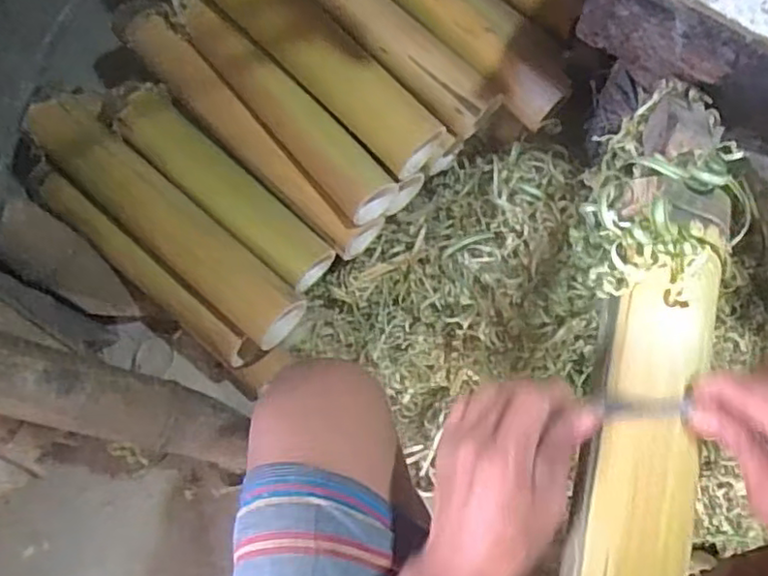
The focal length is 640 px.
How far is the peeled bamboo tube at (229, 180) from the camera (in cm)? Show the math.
Edges: (118, 92), (319, 279)
Physical span ≈ 34.0 cm
Span in the image = √((319 - 118)² + (279 - 92)²) = 275 px
Distance = focal length · physical span / span in the image = 640 · 34.0 / 275 = 79.1 cm
